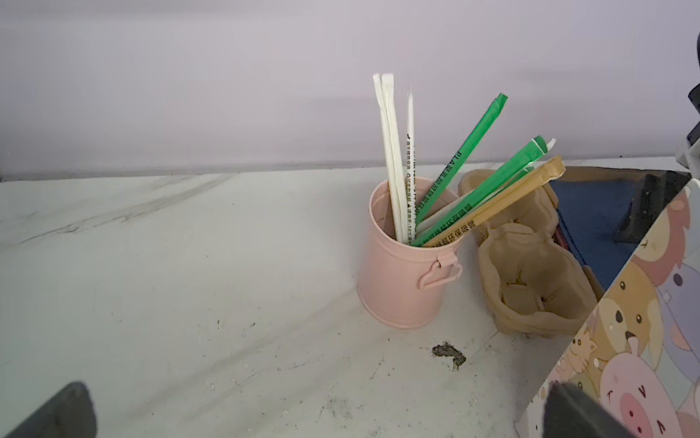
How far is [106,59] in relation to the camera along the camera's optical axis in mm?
511

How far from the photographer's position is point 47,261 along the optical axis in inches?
19.34

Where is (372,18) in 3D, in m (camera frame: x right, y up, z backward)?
(0.026, 0.232, -0.531)

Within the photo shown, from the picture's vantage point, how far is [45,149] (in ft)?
1.901

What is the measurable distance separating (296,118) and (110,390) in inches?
14.36

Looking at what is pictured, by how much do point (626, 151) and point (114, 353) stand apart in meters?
0.780

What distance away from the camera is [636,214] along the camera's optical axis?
484 millimetres

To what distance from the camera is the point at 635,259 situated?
0.272m

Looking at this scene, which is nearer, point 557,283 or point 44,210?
point 557,283

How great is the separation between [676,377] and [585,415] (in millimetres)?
202

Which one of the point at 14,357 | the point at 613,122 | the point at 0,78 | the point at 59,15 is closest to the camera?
the point at 14,357

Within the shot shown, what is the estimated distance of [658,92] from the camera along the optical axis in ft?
2.242

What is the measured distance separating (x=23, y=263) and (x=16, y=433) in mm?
507

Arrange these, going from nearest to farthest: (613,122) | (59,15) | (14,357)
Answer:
(14,357)
(59,15)
(613,122)

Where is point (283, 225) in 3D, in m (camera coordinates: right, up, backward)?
(-0.085, -0.004, -0.560)

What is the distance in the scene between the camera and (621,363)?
0.950 ft

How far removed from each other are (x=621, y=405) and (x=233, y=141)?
19.86 inches

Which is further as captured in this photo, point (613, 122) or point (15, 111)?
point (613, 122)

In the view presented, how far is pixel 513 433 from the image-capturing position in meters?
0.429

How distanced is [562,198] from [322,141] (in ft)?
1.055

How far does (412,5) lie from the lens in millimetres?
527

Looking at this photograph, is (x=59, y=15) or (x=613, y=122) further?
(x=613, y=122)

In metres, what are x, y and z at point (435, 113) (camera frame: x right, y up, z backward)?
(0.121, 0.145, -0.643)
